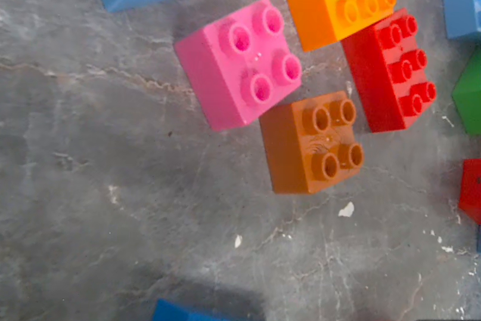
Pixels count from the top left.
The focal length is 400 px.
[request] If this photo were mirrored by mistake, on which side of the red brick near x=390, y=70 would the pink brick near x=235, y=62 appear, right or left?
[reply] right
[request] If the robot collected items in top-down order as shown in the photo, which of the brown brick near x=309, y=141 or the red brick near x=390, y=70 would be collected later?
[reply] the brown brick
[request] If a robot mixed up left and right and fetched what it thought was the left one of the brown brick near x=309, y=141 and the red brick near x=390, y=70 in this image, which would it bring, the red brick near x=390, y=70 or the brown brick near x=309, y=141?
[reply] the red brick
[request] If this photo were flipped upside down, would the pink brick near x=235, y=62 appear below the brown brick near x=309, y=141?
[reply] yes
